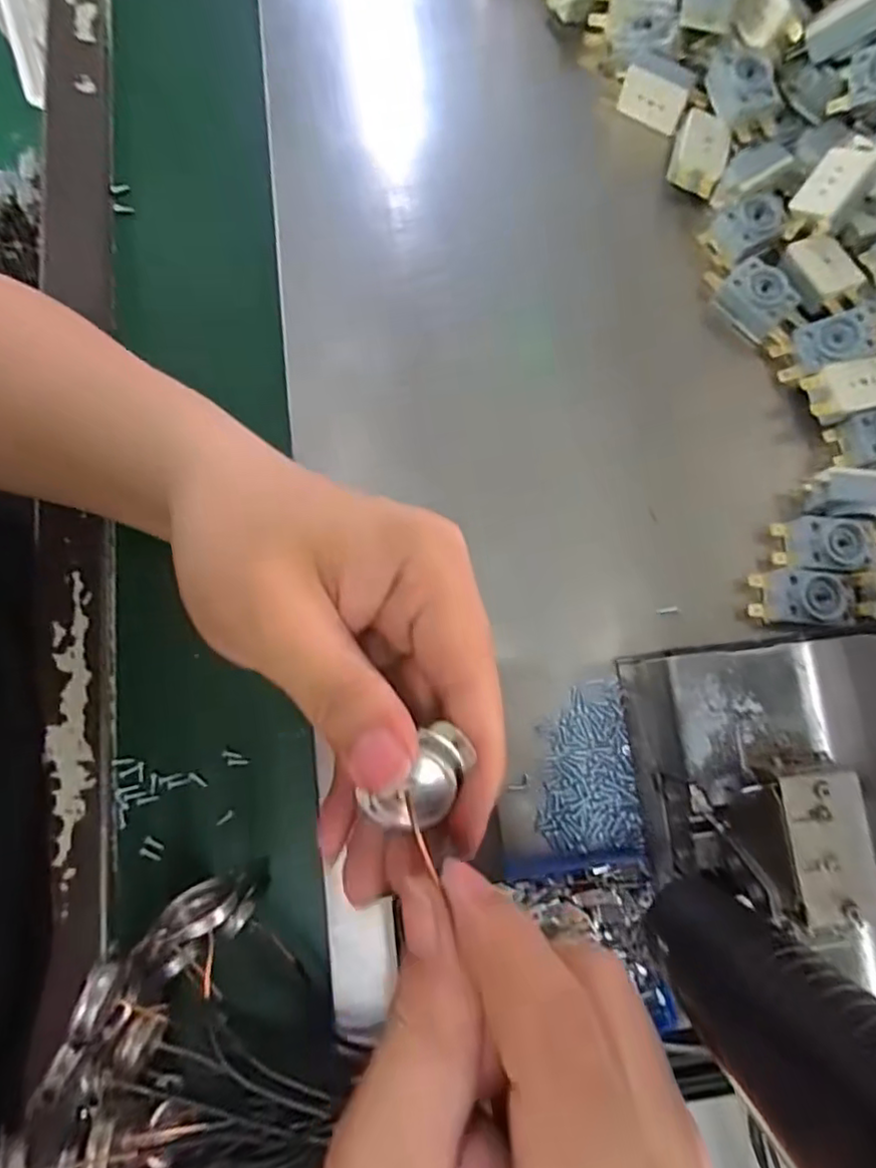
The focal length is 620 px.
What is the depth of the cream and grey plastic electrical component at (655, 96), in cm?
36.0
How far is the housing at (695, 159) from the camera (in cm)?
34.7
